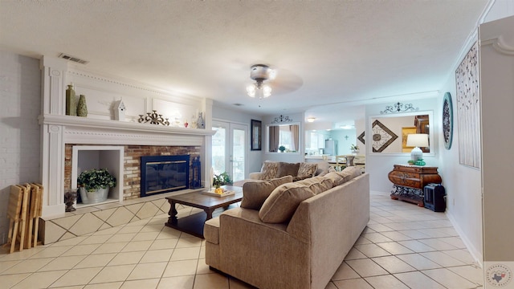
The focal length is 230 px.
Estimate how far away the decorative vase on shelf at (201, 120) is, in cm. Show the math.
Edge pixels: (200, 112), (200, 128)
Actual size ~ 36.5 cm
Apparent size = 128 - 112 = 16 px
Depth = focal length * actual size / apparent size = 230 * 36.5 / 16 = 524.7 cm
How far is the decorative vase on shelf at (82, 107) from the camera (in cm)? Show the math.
Edge pixels: (82, 94), (82, 117)
Actual size ~ 32.1 cm
Apparent size = 117 - 94 = 23 px
Depth = focal length * actual size / apparent size = 230 * 32.1 / 23 = 321.0 cm
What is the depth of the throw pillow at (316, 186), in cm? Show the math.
Edge pixels: (295, 182), (333, 186)
Actual size ~ 34.8 cm
Apparent size = sqrt((333 - 295)**2 + (186 - 182)**2) = 38 px
Depth = focal length * actual size / apparent size = 230 * 34.8 / 38 = 210.6 cm
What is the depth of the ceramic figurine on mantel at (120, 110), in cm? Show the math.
Edge pixels: (120, 99), (120, 121)
Actual size ~ 34.2 cm
Apparent size = 121 - 99 = 22 px
Depth = focal length * actual size / apparent size = 230 * 34.2 / 22 = 357.5 cm
